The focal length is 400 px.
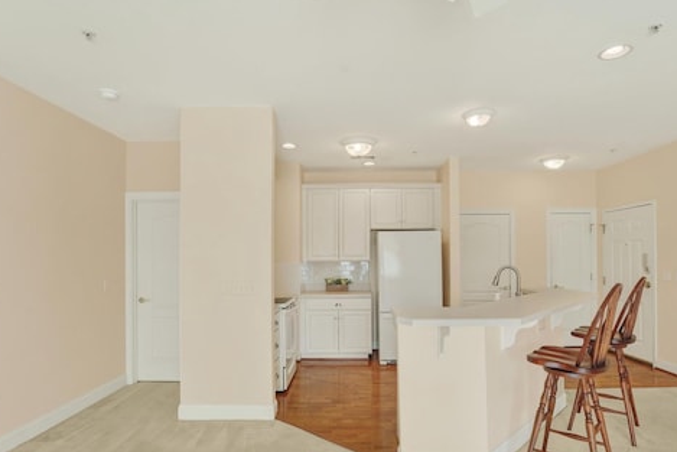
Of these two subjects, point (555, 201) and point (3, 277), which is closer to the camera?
point (3, 277)

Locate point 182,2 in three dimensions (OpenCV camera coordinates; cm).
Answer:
(-75, -108, 203)

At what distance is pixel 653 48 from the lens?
2.41 m

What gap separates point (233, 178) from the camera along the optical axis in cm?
333

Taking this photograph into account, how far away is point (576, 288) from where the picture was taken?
551 cm

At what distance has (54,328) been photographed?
3197 millimetres

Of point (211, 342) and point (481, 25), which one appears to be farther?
point (211, 342)

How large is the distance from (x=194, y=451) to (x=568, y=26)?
11.4ft

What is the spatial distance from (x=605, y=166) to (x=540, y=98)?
3057 mm

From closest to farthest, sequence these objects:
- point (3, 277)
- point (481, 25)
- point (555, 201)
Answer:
1. point (481, 25)
2. point (3, 277)
3. point (555, 201)

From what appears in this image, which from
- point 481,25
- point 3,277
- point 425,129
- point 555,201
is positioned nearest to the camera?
point 481,25

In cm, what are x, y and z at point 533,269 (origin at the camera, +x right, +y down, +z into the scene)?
(278, 63, 554)

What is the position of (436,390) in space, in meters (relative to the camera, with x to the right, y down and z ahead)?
(0.59, 0.98, 2.27)

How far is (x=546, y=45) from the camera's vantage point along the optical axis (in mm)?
2388

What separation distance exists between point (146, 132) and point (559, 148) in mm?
4433

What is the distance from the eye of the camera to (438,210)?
5.34 meters

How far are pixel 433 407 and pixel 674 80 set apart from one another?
2.84m

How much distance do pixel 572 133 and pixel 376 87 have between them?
92.4 inches

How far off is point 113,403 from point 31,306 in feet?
3.91

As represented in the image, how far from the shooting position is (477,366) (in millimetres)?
2273

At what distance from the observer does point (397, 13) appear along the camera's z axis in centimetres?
212

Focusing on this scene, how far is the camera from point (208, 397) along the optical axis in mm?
3177

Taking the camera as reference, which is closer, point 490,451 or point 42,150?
point 490,451
